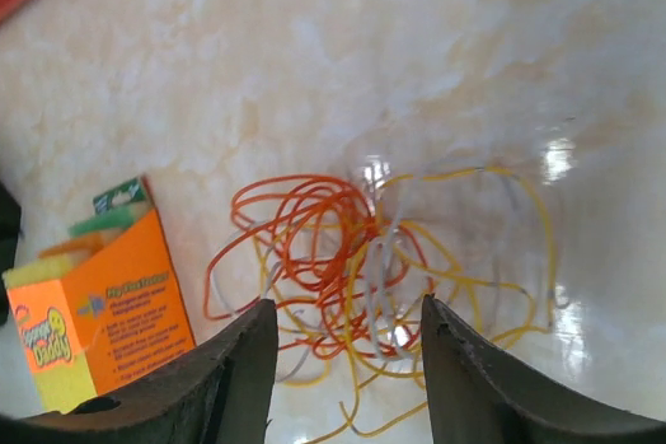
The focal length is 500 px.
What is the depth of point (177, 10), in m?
0.259
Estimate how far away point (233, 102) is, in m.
0.251
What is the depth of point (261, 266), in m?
0.265
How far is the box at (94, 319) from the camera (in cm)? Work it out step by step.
True size ≈ 9.5 cm
Edge pixels: (27, 355), (176, 277)
Apparent size = √((176 − 27)² + (355 − 277)²) = 168 px
Distance = focal length × true size / apparent size = 500 × 9.5 / 168 = 28.3 cm
